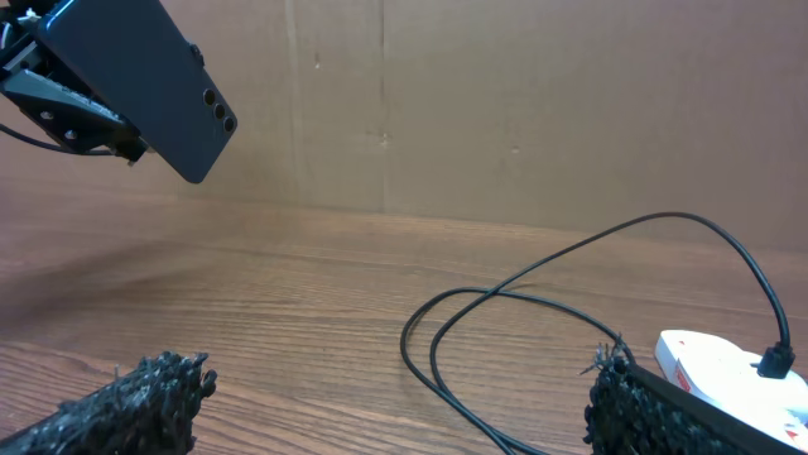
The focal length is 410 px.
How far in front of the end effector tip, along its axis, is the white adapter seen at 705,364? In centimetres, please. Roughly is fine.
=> 15 centimetres
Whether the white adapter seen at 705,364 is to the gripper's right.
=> Yes
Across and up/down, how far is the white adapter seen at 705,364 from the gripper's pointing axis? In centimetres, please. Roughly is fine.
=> Right 22 centimetres, down 14 centimetres
